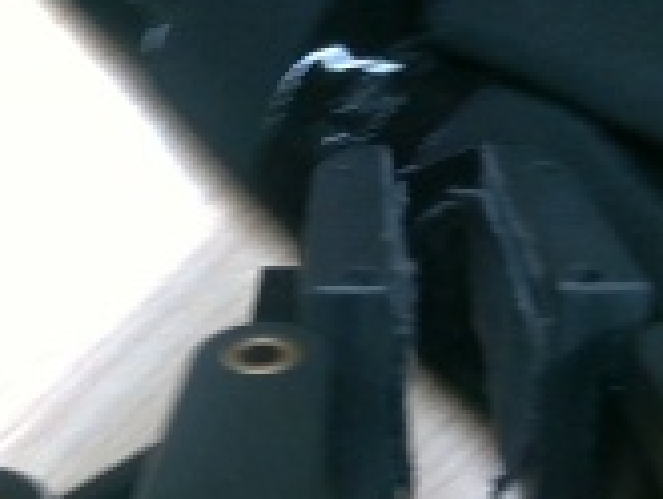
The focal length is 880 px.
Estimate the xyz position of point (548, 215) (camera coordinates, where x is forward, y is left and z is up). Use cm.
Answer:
(9.1, -2.3, 0.4)

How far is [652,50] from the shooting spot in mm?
138

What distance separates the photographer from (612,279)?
0.078 meters

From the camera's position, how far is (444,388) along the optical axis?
0.382 ft

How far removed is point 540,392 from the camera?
7.6cm

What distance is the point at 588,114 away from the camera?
132 mm

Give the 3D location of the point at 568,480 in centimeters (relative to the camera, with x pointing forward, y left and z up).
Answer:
(7.8, -2.1, -2.1)

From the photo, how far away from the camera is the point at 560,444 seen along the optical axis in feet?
0.252

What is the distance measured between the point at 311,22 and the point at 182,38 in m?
0.019

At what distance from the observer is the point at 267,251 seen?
0.124 meters

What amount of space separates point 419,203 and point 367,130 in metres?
0.013

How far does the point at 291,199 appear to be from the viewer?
119 mm

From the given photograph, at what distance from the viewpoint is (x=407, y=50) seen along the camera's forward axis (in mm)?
130

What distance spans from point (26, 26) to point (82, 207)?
0.105 ft

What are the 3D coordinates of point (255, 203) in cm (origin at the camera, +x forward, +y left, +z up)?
(12.3, 1.0, 0.6)

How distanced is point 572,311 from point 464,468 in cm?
5.2

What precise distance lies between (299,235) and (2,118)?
4.9 centimetres

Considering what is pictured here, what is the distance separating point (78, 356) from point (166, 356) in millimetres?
12
